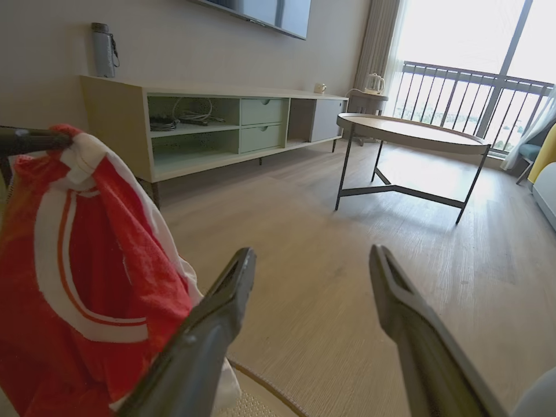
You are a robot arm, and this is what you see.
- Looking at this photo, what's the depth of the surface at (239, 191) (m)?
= 1.67
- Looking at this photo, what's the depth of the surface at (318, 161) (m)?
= 2.43
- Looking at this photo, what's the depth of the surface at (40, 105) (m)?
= 1.26
